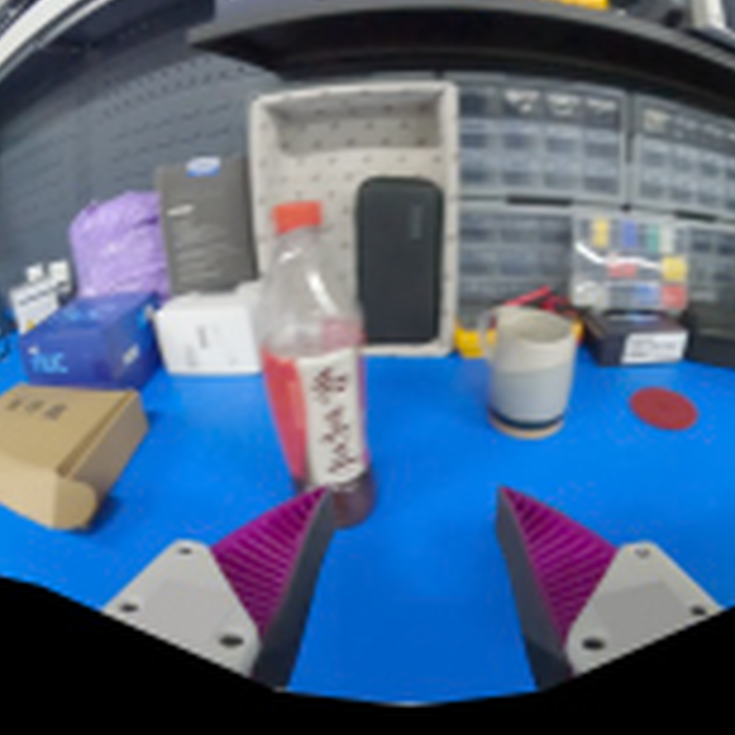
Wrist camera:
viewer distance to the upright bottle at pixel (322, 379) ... 276 mm.
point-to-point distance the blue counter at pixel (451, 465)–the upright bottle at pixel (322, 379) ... 199 mm.
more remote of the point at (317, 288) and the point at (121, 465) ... The point at (121, 465).
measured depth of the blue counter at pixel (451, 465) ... 411 mm.
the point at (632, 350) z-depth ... 547 mm.
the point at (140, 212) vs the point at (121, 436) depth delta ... 233 mm.
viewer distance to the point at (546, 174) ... 579 mm.
